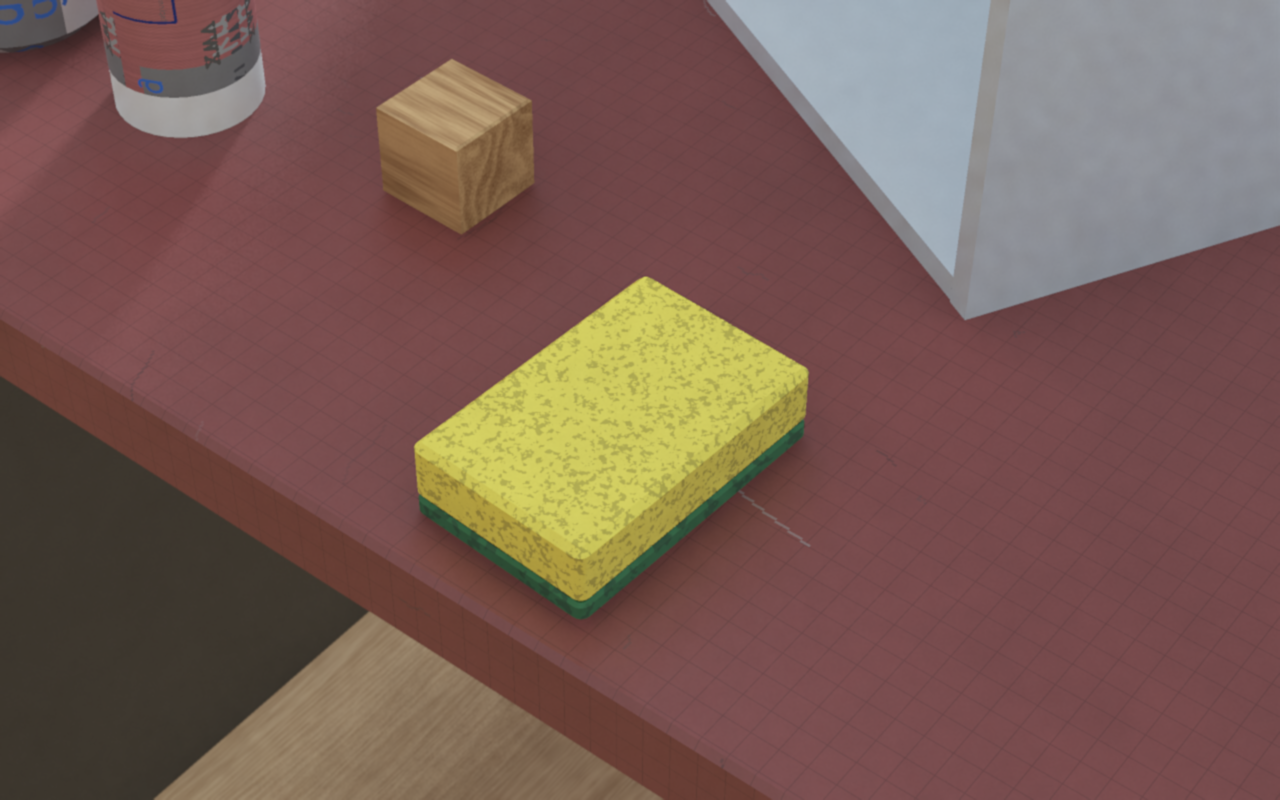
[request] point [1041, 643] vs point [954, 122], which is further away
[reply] point [954, 122]
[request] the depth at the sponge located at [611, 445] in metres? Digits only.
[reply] 0.572
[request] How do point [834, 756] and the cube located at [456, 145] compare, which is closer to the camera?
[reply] point [834, 756]
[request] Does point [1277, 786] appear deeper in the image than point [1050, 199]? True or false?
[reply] False
